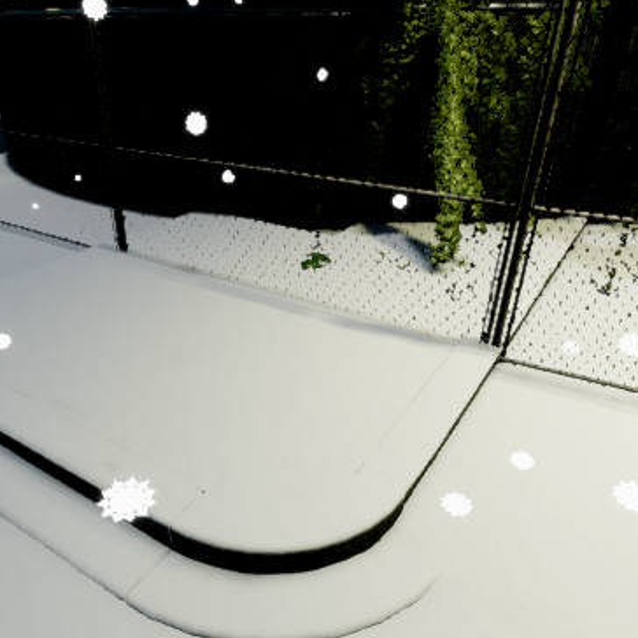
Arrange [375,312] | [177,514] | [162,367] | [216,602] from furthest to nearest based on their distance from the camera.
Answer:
[375,312] → [162,367] → [177,514] → [216,602]

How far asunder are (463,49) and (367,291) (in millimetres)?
3748

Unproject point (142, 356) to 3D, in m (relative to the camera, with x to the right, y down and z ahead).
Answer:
(-1.60, 0.35, 4.93)

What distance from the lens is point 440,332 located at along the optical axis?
222 inches

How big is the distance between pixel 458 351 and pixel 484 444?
1.11m

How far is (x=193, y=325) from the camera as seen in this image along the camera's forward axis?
5.54 m

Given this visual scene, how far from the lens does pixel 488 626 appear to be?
10.0 feet

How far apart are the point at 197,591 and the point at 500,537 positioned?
186cm

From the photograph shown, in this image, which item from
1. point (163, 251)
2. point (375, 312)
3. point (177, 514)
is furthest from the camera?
point (163, 251)

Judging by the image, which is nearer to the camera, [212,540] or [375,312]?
[212,540]

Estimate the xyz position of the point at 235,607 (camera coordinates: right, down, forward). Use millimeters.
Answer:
(-464, 1601, 2973)

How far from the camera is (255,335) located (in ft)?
17.7

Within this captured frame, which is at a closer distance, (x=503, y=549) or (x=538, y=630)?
(x=538, y=630)

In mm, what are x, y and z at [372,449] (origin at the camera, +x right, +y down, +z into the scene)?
(364, 928, 3943)

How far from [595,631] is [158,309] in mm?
4584

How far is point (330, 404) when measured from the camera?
4.41 meters

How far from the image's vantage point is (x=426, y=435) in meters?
4.07

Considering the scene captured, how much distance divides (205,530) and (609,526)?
8.39 feet

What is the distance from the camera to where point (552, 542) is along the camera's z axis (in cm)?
349

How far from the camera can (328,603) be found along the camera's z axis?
119 inches

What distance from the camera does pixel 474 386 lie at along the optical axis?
4.72m

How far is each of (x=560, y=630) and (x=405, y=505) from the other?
41.9 inches

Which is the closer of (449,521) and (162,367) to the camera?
(449,521)
